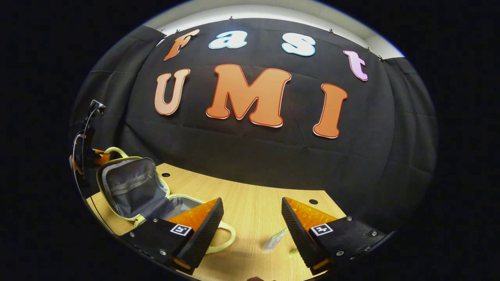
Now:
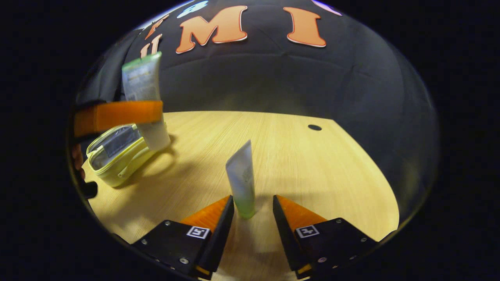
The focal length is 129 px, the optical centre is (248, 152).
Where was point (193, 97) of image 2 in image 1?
[213, 166]
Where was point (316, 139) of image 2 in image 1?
hidden
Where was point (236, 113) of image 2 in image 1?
[254, 190]
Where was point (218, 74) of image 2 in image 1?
[245, 152]
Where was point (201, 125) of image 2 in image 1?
[229, 204]
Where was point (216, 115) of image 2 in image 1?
[237, 191]
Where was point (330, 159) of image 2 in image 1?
hidden
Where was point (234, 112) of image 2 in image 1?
[251, 187]
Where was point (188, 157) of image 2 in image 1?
[240, 244]
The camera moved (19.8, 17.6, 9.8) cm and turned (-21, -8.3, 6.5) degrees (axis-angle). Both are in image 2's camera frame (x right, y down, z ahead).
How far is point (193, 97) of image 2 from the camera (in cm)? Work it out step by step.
Match in image 1: (213, 166)
Lens distortion: too large to triangulate
Depth ≈ 58.6 cm
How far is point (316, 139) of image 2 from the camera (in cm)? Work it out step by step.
Match in image 1: hidden, so can't triangulate
Depth ≈ 35.5 cm
